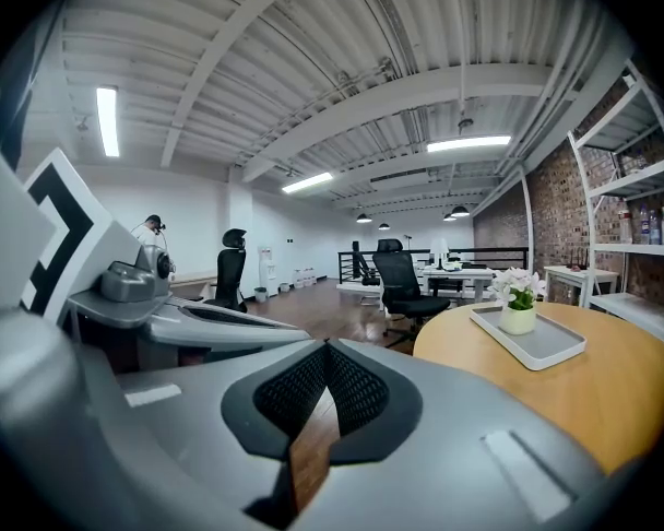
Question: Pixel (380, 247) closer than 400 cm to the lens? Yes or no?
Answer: yes

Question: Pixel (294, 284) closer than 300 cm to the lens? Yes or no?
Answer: no

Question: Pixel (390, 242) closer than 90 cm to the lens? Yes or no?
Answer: no

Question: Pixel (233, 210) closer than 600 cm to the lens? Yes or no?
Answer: yes

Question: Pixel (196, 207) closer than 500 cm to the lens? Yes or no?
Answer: yes

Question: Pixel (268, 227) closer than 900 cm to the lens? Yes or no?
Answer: yes

